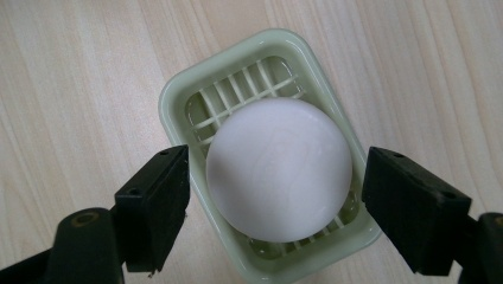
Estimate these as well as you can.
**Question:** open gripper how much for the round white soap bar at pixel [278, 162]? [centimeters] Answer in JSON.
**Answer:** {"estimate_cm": 6}

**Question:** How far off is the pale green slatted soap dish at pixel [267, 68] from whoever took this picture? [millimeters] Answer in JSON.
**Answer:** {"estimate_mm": 145}

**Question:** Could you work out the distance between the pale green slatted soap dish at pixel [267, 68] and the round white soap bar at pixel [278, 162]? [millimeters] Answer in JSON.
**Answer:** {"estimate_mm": 63}

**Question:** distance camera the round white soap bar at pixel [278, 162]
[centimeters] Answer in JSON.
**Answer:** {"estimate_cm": 11}

